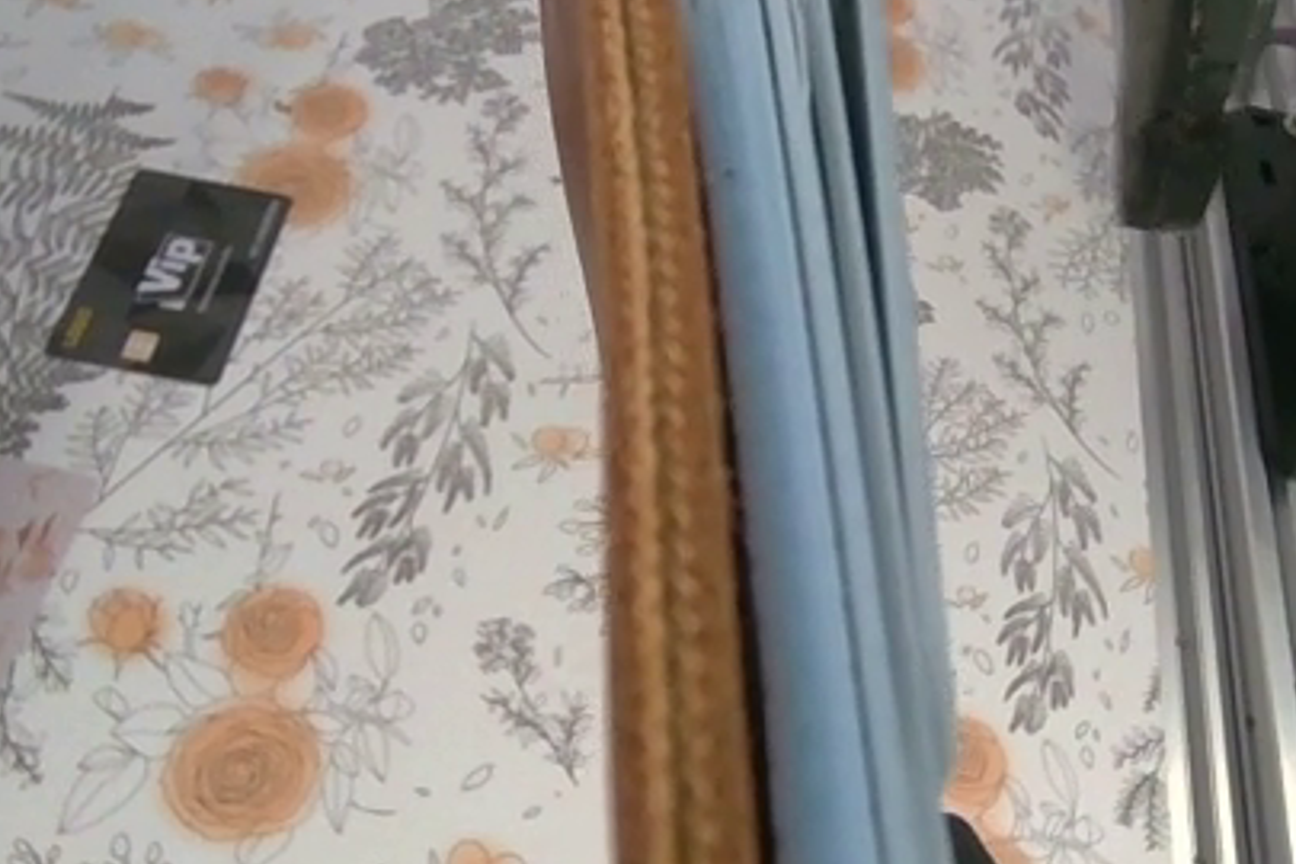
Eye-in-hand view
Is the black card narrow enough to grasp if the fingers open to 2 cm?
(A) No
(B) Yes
A
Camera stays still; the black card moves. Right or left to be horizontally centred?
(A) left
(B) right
B
